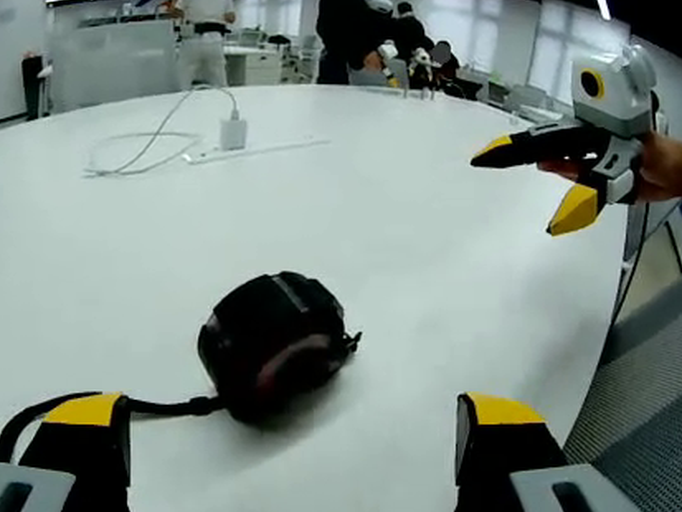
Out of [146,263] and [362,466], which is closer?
[362,466]

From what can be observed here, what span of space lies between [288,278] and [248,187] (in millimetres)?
298

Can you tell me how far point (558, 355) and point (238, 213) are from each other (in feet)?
1.253

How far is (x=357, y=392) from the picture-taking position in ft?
0.766

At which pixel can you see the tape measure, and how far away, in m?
(276, 342), 0.167 m

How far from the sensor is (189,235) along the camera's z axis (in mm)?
344

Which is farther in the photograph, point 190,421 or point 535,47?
point 535,47

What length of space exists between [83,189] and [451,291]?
0.487 m

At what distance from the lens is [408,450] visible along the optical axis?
201 millimetres

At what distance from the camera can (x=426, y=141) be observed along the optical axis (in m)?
0.796

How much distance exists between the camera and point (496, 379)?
0.258 meters

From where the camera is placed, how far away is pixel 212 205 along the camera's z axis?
1.317 ft

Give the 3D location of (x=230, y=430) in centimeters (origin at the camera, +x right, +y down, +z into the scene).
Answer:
(-6.6, 11.0, 19.1)

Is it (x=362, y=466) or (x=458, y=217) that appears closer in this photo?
(x=362, y=466)

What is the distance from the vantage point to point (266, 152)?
56.9 centimetres

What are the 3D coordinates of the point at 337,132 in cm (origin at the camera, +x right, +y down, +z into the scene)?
(-0.4, -26.4, 72.3)

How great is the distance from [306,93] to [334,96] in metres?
0.096

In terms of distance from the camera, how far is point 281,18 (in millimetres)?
5308
